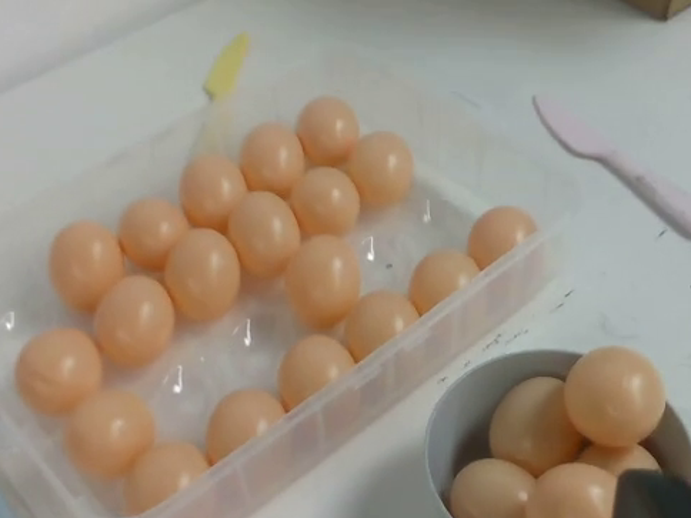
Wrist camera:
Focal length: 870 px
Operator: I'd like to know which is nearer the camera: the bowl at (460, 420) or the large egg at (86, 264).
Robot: That's the bowl.
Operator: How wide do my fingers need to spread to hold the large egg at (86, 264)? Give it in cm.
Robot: Around 4.3 cm, I'd say.
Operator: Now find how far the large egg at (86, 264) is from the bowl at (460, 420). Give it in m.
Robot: 0.229 m
